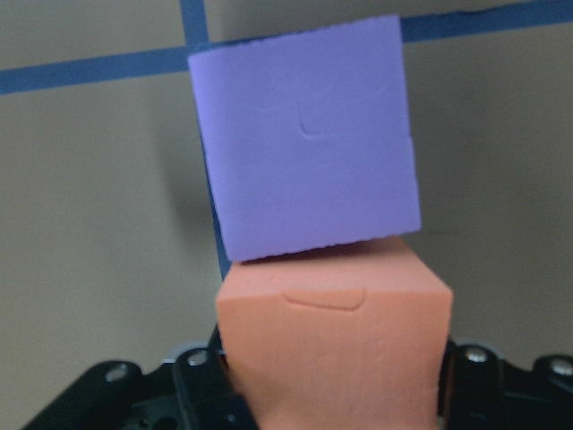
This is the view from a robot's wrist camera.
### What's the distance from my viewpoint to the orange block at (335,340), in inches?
4.1in

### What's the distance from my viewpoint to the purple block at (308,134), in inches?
4.6in

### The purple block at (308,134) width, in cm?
5.8cm

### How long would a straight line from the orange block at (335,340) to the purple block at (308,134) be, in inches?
2.2in

